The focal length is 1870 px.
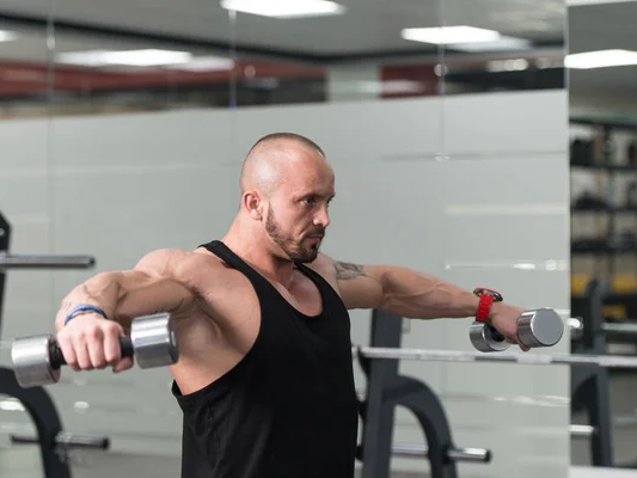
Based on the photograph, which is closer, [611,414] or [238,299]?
[238,299]

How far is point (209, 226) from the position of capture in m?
7.74

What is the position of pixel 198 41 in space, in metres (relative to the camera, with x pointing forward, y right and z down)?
(7.80, -0.50, -0.82)

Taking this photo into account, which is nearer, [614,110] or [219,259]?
[219,259]

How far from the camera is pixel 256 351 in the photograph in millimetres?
3433

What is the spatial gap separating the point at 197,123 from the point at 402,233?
3.85 feet

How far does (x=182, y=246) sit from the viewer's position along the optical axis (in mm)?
7873

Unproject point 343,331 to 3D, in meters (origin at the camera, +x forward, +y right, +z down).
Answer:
(3.69, 0.05, 0.18)

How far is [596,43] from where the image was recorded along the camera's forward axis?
6692 millimetres

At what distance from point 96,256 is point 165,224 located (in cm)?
37

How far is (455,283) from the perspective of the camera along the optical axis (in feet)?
22.8

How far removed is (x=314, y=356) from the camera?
3.52 m

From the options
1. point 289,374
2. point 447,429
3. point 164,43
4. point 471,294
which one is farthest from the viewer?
point 164,43

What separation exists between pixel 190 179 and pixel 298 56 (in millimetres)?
773

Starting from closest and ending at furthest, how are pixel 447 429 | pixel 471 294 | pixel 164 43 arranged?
pixel 471 294 < pixel 447 429 < pixel 164 43

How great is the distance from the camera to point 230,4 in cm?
765

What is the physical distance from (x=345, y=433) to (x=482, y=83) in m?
3.46

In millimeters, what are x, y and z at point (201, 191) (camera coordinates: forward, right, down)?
(7807, -489, -197)

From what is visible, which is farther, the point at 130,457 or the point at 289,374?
the point at 130,457

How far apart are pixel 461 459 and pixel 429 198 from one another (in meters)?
1.19

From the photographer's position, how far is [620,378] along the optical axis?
6874 mm

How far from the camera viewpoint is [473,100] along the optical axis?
695 cm

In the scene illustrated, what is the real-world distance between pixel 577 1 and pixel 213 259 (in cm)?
345
